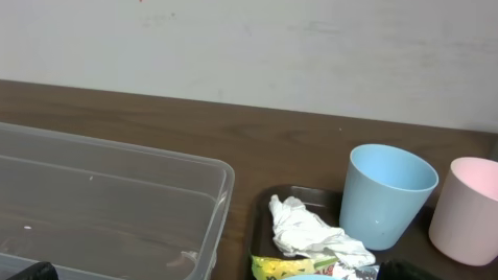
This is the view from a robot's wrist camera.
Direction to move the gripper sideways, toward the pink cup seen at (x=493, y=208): right.
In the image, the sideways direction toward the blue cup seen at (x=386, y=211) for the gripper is right.
